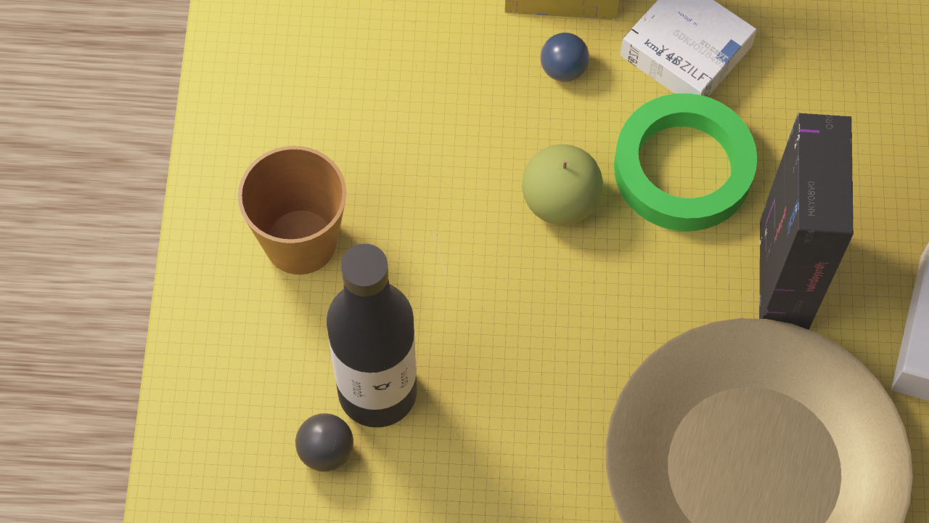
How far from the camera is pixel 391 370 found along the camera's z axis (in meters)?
1.288

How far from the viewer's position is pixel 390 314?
4.070 feet

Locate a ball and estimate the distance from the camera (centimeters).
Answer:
(324, 442), 134.0 centimeters

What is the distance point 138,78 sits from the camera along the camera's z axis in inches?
91.45

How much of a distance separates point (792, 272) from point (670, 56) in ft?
0.807

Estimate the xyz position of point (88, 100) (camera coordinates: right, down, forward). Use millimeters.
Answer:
(-468, -200, 2310)

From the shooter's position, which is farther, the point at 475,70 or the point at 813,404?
the point at 475,70

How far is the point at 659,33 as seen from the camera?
1497mm

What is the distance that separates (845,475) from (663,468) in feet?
0.440

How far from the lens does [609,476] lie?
134.9 cm

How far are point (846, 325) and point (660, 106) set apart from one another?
0.742 feet

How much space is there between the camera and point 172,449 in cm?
138.0

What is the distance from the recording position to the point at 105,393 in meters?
2.151

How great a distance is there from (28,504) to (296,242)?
87.5cm

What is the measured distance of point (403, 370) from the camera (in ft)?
4.282

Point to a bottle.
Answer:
(371,341)

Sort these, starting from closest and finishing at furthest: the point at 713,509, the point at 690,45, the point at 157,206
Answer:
the point at 713,509, the point at 690,45, the point at 157,206

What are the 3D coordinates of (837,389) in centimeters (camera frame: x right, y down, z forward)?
(27.9, 9.6, 138.9)

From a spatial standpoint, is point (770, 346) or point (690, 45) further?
point (690, 45)
